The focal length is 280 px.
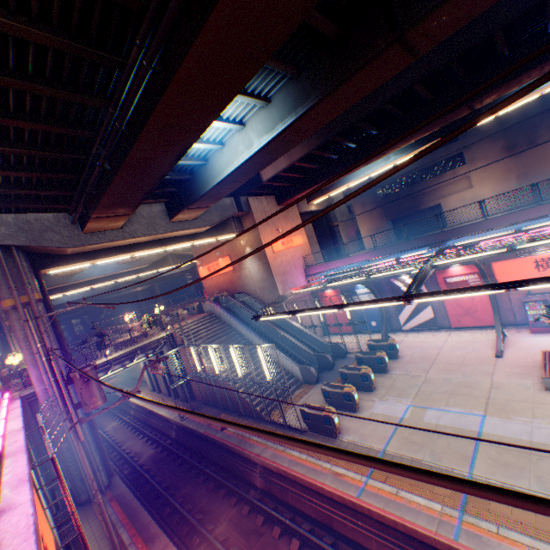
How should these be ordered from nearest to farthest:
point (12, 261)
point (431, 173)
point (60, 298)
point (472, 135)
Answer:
point (12, 261), point (472, 135), point (431, 173), point (60, 298)

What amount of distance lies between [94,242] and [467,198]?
39766 mm

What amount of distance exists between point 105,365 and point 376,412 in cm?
1868

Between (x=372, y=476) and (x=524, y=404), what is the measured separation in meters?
7.05

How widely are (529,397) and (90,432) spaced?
21323 mm

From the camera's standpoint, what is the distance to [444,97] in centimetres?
1641

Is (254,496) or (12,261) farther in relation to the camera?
(12,261)

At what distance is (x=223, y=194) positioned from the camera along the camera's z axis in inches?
692

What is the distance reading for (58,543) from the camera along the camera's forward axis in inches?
347

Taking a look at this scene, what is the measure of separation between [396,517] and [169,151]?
1451 cm

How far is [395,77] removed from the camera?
48.8 ft

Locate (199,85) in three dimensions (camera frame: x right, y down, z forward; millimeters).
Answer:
(-2011, -5068, 7355)

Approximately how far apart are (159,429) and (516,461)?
75.6ft

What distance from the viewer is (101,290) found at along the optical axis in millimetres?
47344

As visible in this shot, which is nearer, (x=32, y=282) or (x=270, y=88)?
(x=270, y=88)

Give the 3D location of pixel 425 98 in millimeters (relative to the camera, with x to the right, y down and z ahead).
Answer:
(8946, -10476, 16312)

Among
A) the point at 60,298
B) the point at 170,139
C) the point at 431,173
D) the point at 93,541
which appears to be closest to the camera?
the point at 170,139

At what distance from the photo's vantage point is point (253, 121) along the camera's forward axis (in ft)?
40.6

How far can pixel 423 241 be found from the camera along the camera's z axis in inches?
782

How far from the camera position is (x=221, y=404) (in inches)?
765

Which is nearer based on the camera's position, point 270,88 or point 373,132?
point 270,88

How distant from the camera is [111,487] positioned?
14844mm

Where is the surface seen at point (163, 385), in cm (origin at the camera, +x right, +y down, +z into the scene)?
(-1048, 1040, 2591)
